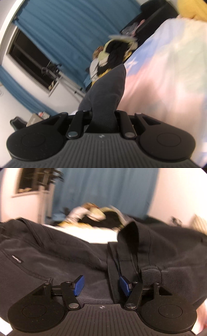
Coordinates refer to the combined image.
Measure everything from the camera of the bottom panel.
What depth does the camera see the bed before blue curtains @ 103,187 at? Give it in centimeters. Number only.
121.1
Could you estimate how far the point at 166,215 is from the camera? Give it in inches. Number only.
52.2
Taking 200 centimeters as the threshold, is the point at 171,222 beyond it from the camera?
no
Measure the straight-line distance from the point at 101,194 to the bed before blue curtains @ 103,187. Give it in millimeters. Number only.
119
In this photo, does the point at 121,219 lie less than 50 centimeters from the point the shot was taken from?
no
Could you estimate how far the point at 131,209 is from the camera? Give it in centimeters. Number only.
158.4
